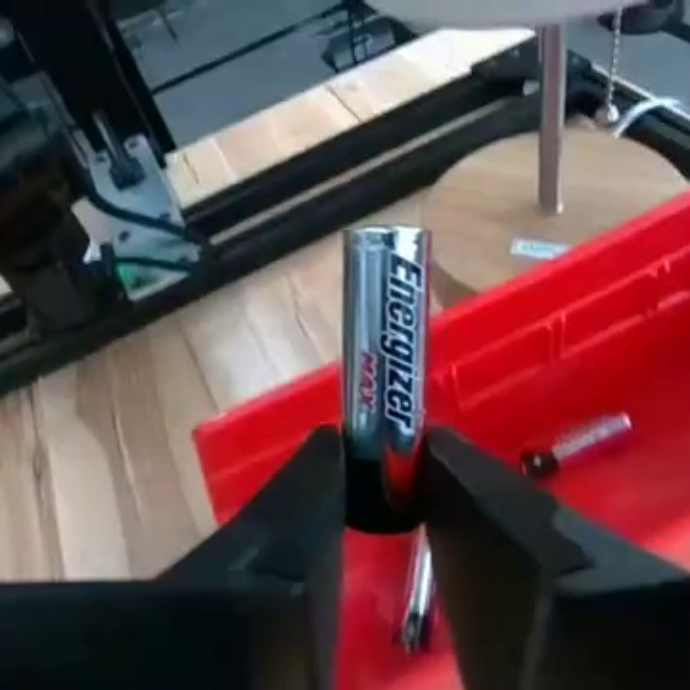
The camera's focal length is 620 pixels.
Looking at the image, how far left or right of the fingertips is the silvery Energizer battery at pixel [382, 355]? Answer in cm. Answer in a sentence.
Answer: Measured left/right from the fingertips, the silvery Energizer battery at pixel [382, 355] sits 0.3 centimeters left.
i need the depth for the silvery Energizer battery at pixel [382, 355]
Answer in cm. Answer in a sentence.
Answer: The z-distance from the camera to the silvery Energizer battery at pixel [382, 355] is 9.7 centimeters.
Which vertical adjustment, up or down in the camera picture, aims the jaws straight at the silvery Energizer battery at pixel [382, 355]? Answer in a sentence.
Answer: In the camera picture, the jaws need to travel toward the silvery Energizer battery at pixel [382, 355] by going up.
